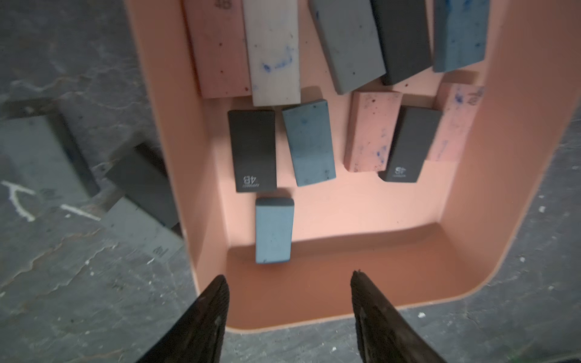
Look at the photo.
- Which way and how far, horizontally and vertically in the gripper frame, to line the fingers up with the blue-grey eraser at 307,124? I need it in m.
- Aligning the claw with the blue-grey eraser at 307,124 in the gripper frame takes 0.010m right and 0.061m up.
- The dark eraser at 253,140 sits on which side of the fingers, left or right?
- With the gripper as reference, the dark eraser at 253,140 sits to the left.
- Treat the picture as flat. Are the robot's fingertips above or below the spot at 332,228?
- In the picture, the robot's fingertips are below the spot at 332,228.
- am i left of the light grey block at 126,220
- No.
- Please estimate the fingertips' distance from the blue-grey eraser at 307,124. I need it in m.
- Straight-line range from the fingertips to the blue-grey eraser at 307,124: 0.077m.
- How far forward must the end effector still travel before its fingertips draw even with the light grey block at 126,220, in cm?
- The fingertips would draw even with the light grey block at 126,220 after a forward move of 3.2cm.
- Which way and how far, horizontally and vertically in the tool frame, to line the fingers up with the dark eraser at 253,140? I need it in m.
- In the gripper's own frame, pointing the fingers straight at the dark eraser at 253,140 calls for a shift of 0.020m left and 0.053m up.
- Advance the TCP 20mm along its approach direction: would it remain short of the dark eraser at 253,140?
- Yes.
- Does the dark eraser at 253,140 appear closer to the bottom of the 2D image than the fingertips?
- No.
